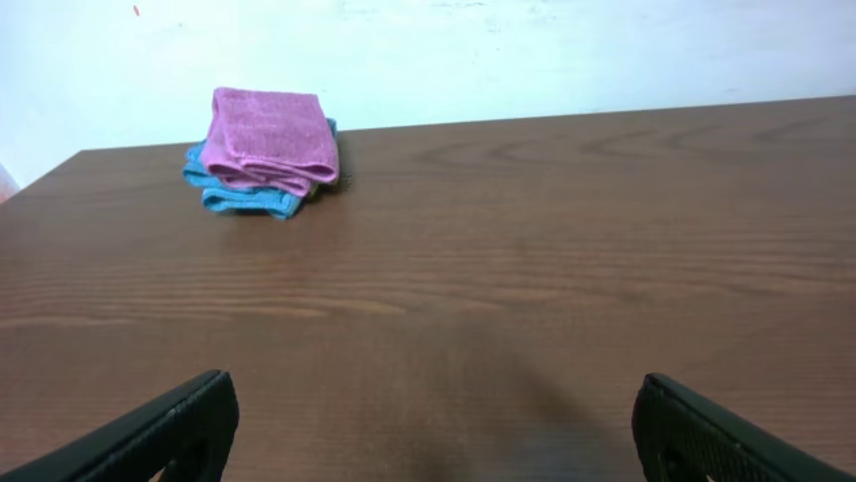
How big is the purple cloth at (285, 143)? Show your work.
Physical size: about 12.1 cm
Edge pixels: (207, 137), (335, 147)
Size in pixels = sqrt((335 - 207)^2 + (147 - 137)^2) = 128 px
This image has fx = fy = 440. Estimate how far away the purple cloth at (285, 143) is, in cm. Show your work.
Depth = focal length * physical size / size in pixels = 440 * 12.1 / 128 = 41.6 cm
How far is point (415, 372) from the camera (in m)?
0.286
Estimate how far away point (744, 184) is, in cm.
42.7
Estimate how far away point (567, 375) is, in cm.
27.5
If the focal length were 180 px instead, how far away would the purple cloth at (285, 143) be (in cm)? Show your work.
Depth = focal length * physical size / size in pixels = 180 * 12.1 / 128 = 17.0 cm
